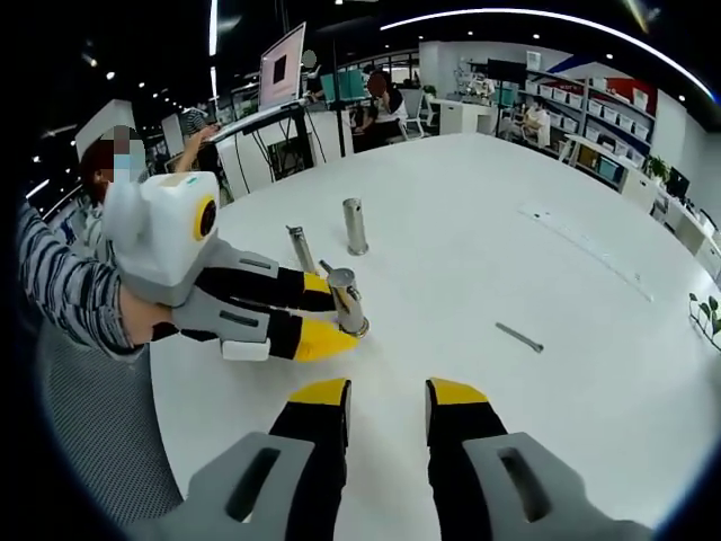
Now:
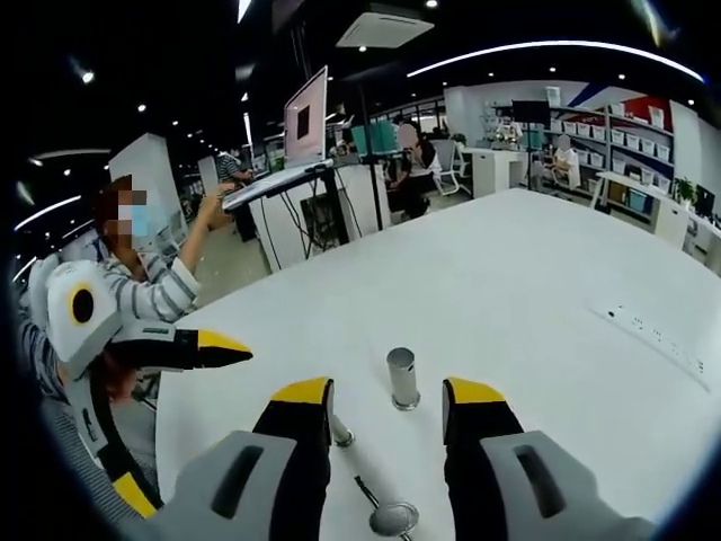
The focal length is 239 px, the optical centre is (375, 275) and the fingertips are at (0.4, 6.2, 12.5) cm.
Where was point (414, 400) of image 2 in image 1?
[363, 248]
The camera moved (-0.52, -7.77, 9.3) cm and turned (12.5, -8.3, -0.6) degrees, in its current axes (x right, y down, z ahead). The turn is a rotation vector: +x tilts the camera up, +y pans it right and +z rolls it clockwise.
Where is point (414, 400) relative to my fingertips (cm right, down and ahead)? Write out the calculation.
Same point in image 1: (363, 248)
Lens distortion: too large to triangulate
Depth by eye ≈ 17.8 cm
Right of the camera ≈ 3.2 cm
Down from the camera ≈ 10.4 cm
From the fingertips = (right, down, depth) − fingertips = (3.2, 10.4, 17.8) − (0.4, 6.2, 12.5) = (2.8, 4.2, 5.3) cm
Is that point where the fingertips would close? no
